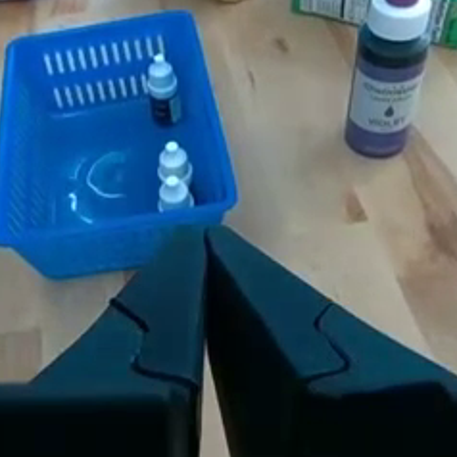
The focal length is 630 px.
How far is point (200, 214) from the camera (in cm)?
27.4
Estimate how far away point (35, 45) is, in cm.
37.7
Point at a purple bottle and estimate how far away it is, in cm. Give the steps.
Location: (384, 70)
Opposite edges: (357, 49), (428, 58)
Size in the image = sqrt((428 - 357)^2 + (58 - 49)^2) = 72 px
True size: about 3.4 cm
Distance from the camera = focal length * true size / size in the image = 630 * 3.4 / 72 = 29.8 cm
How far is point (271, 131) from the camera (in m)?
0.379
